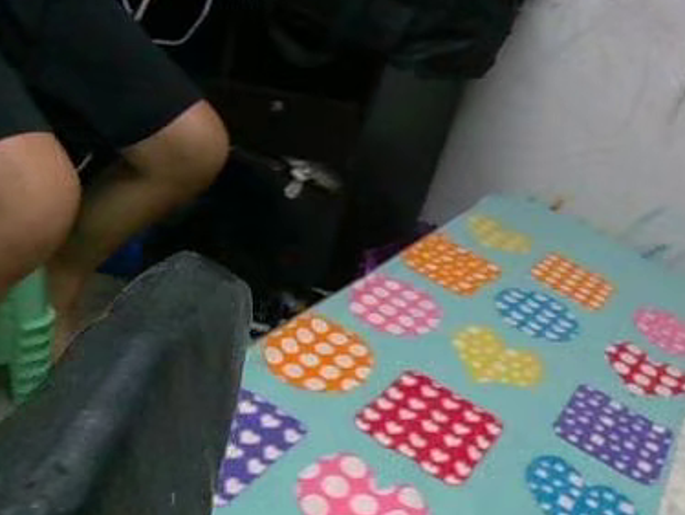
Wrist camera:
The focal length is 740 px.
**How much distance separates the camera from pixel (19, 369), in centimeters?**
109.7

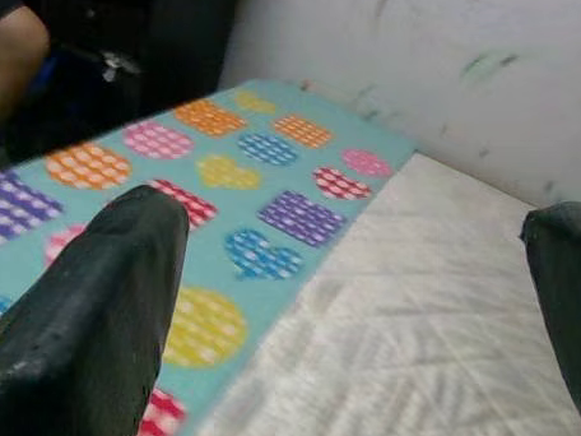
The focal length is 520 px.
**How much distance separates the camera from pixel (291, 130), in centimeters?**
116.1

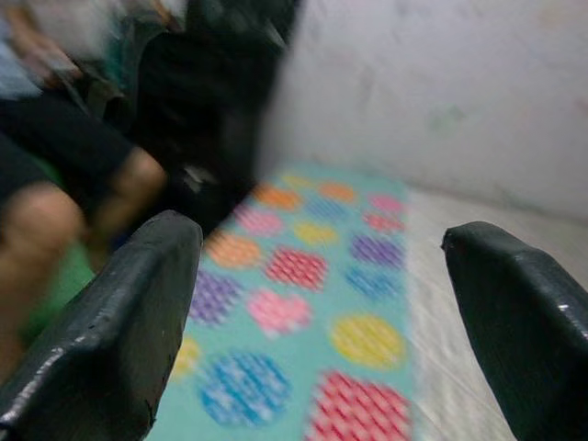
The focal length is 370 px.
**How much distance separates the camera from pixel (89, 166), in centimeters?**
93.2

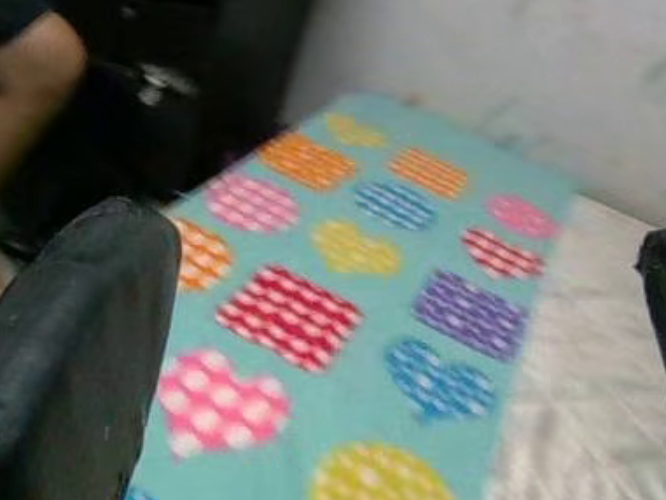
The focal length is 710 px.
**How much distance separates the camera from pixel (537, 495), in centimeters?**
64.8

